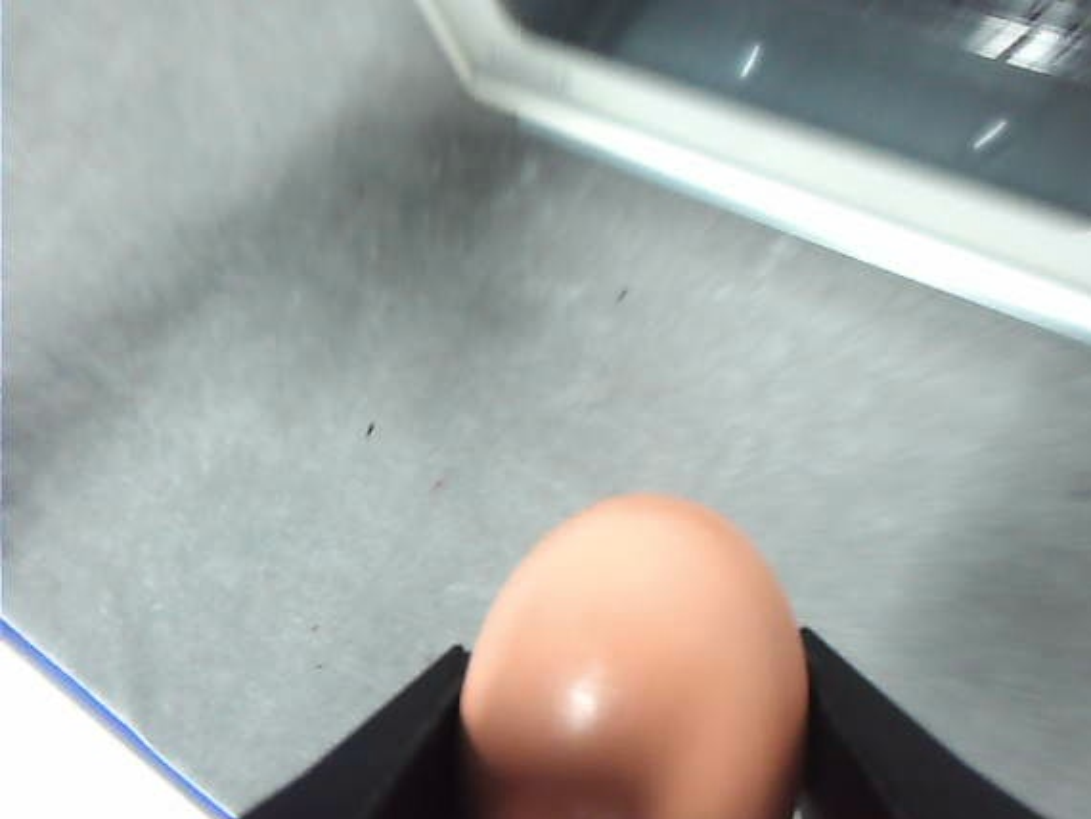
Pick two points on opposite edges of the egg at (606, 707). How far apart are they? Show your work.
Real size ≈ 3.9 cm
Edges: (462, 707), (806, 707)
Size in the image = 806 - 462 = 344 px
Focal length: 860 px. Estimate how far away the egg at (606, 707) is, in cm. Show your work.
Depth = focal length × real size / size in the image = 860 × 3.9 / 344 = 9.8 cm
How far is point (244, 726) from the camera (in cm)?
34.5
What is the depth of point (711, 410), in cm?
34.3
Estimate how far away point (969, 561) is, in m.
0.30
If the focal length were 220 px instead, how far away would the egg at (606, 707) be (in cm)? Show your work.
Depth = focal length × real size / size in the image = 220 × 3.9 / 344 = 2.5 cm
